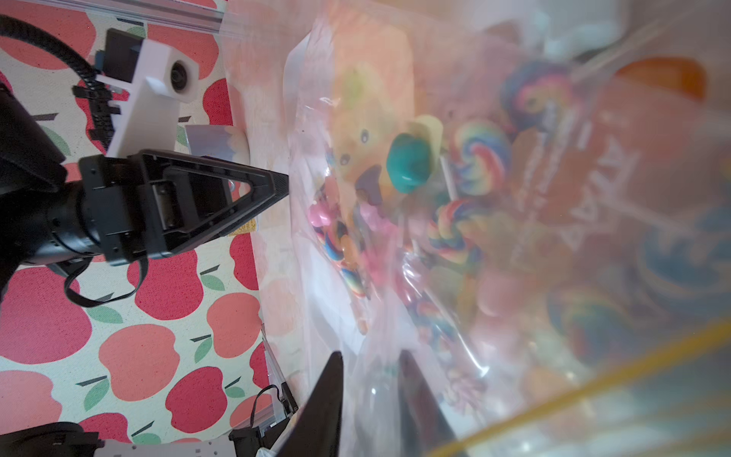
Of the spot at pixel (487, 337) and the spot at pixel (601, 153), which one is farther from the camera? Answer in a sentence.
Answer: It's the spot at pixel (487, 337).
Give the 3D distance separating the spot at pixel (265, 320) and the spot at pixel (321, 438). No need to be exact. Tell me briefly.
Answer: Close to 681 mm.
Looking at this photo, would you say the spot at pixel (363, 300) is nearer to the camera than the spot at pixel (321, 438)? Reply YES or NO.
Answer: NO.
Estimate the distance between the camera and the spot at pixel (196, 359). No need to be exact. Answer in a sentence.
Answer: I'd say 676 mm.
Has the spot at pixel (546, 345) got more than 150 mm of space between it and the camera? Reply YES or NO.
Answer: NO.
